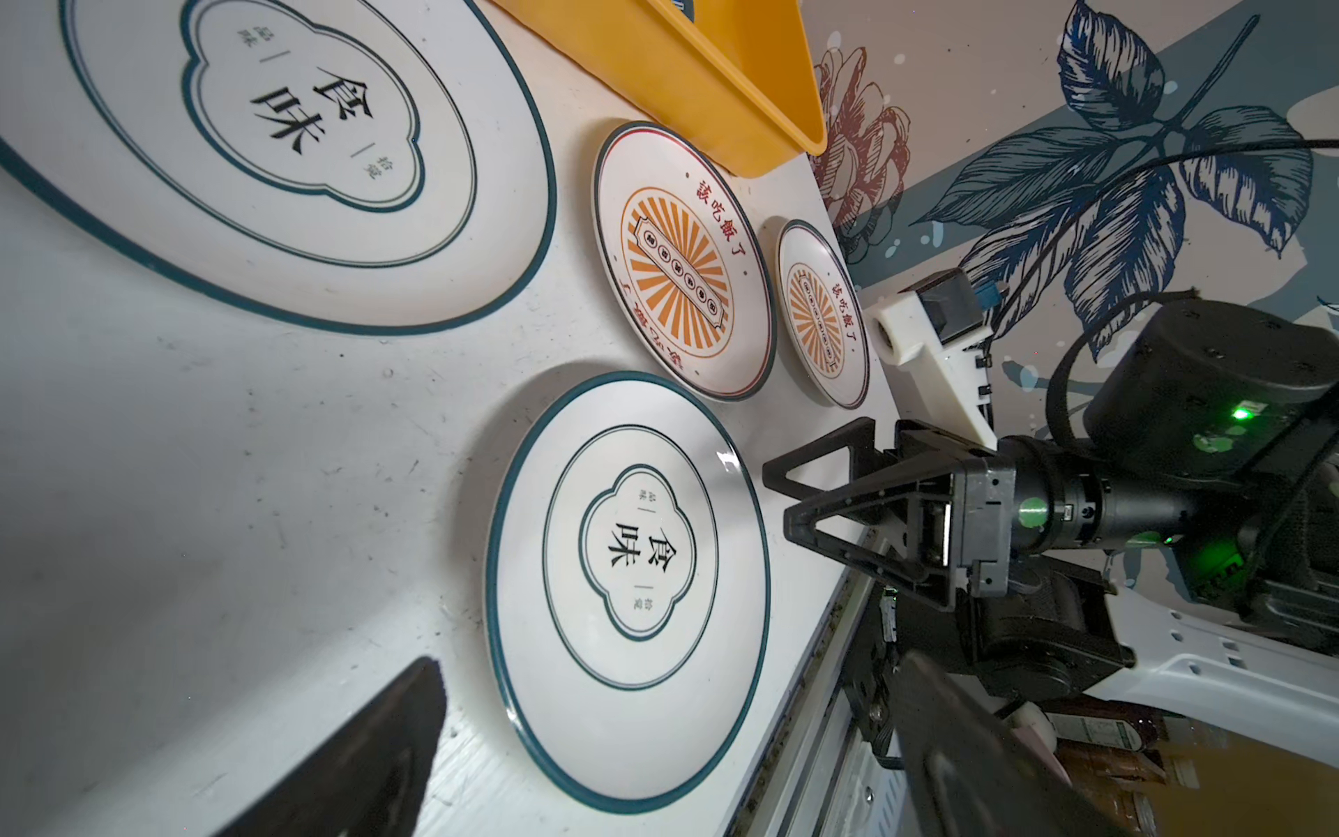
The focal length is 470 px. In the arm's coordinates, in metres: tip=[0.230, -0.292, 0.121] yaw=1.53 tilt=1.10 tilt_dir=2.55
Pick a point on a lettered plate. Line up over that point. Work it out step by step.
Lettered plate: pixel (625, 597)
Spot straight below the gripper: (436, 657)
Error right in the image: about 0.081 m
Error up in the image: about 0.020 m
Image right, in the arm's axes = (cos(yaw), sin(yaw)) = (cos(1.53), sin(1.53)) = (0.041, 0.999)
Image up, in the arm's axes = (-sin(yaw), cos(yaw)) = (-0.999, 0.041)
Move = error right * image right + error up * image up = 0.081 * (0.041, 0.999) + 0.020 * (-0.999, 0.041) = (-0.017, 0.082) m
Target = tip + move = (0.230, -0.292) + (-0.017, 0.082) = (0.213, -0.210) m
Length of the move = sqrt((-0.017)^2 + 0.082^2) = 0.084 m
Already lined up (within 0.02 m)? 0.084 >= 0.02, so no
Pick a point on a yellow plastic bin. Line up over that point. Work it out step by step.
Yellow plastic bin: pixel (718, 74)
Spot straight below the gripper: (436, 657)
Error right in the image: about 0.086 m
Error up in the image: about 0.300 m
Image right, in the arm's axes = (cos(yaw), sin(yaw)) = (cos(1.53), sin(1.53)) = (0.041, 0.999)
Image up, in the arm's axes = (-sin(yaw), cos(yaw)) = (-0.999, 0.041)
Move = error right * image right + error up * image up = 0.086 * (0.041, 0.999) + 0.300 * (-0.999, 0.041) = (-0.296, 0.098) m
Target = tip + move = (0.230, -0.292) + (-0.296, 0.098) = (-0.066, -0.194) m
Length of the move = sqrt((-0.296)^2 + 0.098^2) = 0.312 m
Already lined up (within 0.02 m)? 0.312 >= 0.02, so no
